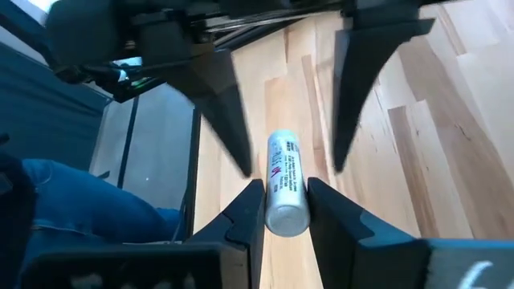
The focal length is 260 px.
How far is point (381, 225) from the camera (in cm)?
6.6
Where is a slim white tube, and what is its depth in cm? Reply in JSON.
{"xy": [287, 193], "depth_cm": 9.4}
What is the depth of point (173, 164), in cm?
169.3
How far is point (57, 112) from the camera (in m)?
2.02
